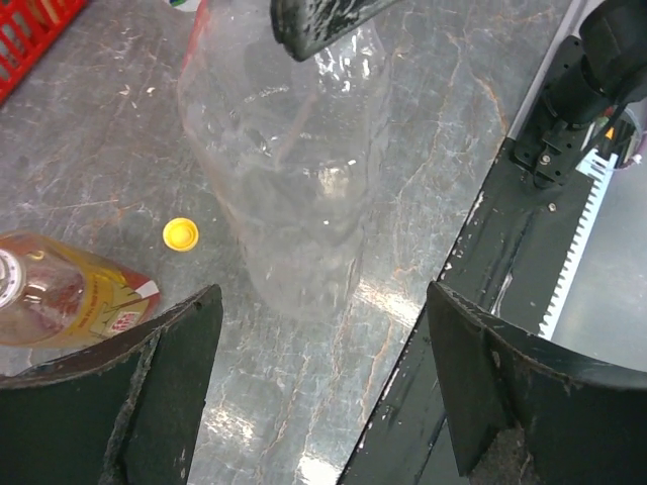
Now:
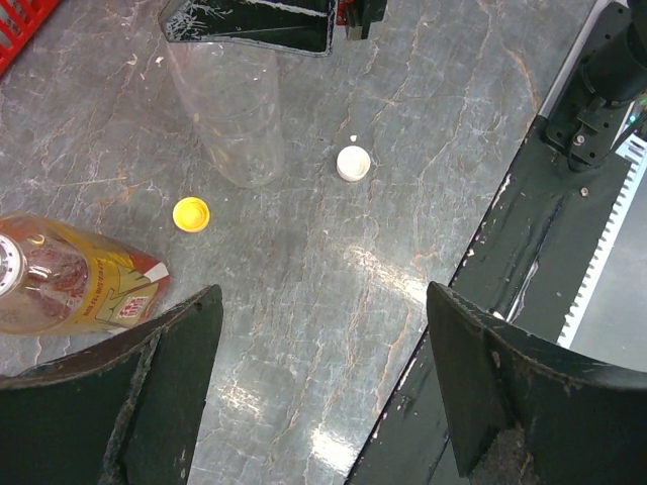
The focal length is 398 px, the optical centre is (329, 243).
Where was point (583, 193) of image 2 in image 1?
[551, 208]
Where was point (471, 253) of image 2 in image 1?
[449, 266]
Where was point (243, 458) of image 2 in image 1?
[231, 471]
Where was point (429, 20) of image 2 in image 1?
[403, 52]
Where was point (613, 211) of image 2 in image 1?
[579, 225]
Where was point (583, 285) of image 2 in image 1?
[555, 295]
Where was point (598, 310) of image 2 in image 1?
[571, 318]
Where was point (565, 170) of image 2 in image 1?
[533, 187]
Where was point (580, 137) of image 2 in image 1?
[546, 157]
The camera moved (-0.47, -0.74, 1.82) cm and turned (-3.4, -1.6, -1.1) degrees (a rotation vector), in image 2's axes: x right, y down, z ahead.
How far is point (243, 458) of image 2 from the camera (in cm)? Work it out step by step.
Same point in image 1: (231, 471)
Lens distortion: small
With the camera's turn undone = (231, 471) rotated by (3.4, 1.6, 1.1) degrees = (242, 438)
Parallax in y = 438 - 458 = -20 px
Pixels from centre = 438 - 243 = 195 px
Depth = (focal length * move down - pixels from centre * move ahead) / parallax = (398 * (-0.74) - 195 * 1.82) / (-20) = (-294.52 - 354.9) / (-20) = -649.42 / (-20) = 32.5 cm
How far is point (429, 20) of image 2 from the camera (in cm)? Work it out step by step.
Same point in image 1: (403, 52)
Lens distortion: small
With the camera's turn undone = (403, 52) rotated by (3.4, 1.6, 1.1) degrees = (421, 22)
Parallax in x = 421 - 429 = -8 px, too small to triangulate
Estimated depth: about 42.4 cm
